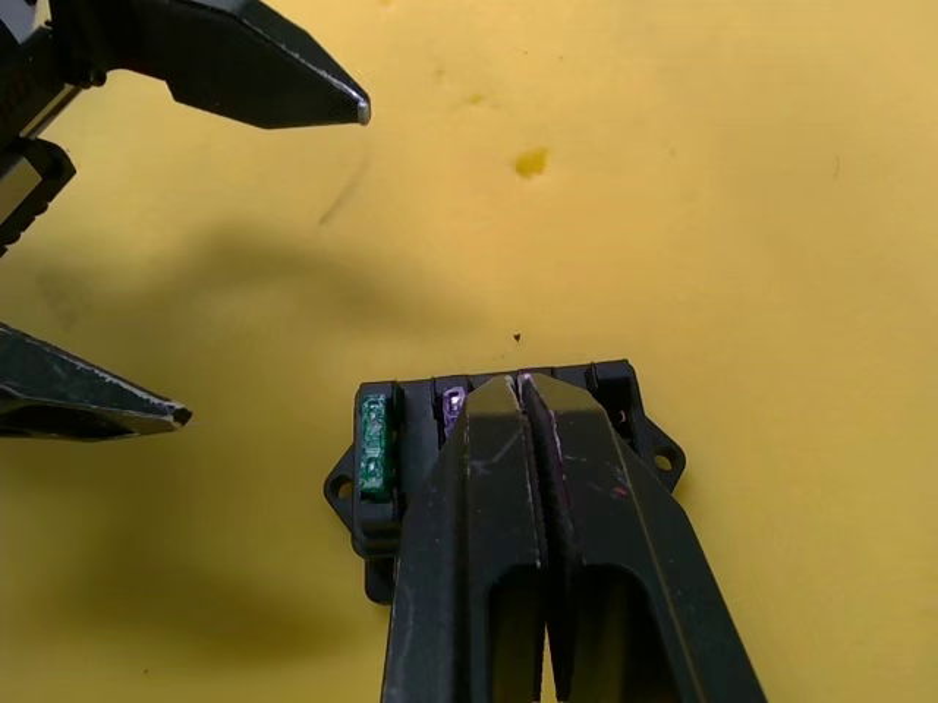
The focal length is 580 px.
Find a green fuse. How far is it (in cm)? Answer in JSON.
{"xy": [375, 472], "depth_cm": 12.1}
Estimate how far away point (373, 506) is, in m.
0.120
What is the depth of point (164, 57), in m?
0.135
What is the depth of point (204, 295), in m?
0.170
